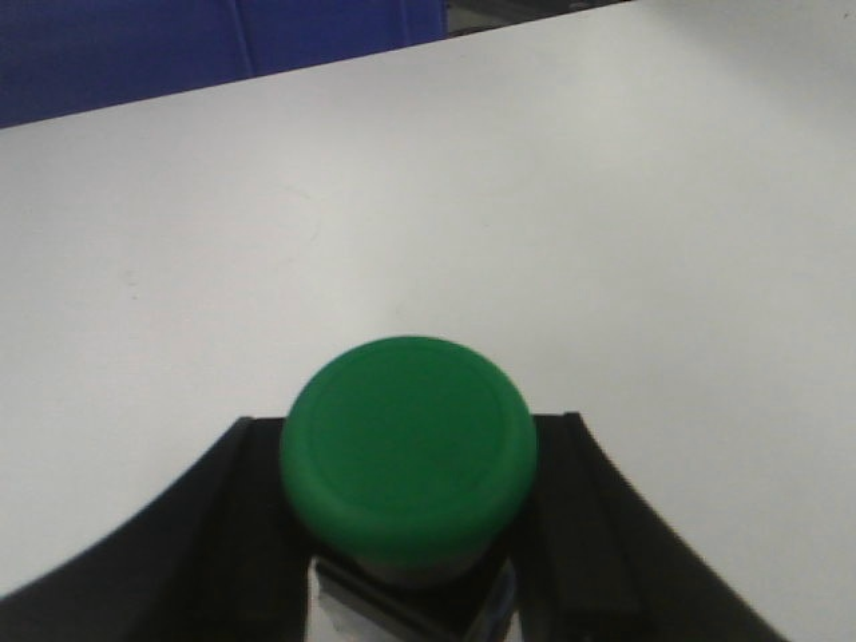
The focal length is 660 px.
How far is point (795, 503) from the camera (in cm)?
16.5
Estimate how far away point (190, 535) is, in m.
0.080
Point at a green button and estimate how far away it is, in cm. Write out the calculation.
Pixel: (408, 447)
Opposite edges: (281, 452), (535, 452)
Span in the image = 535 − 281 = 254 px
Physical span ≈ 3.6 cm
Depth = focal length × physical span / span in the image = 660 × 3.6 / 254 = 9.4 cm
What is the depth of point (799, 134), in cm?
28.3
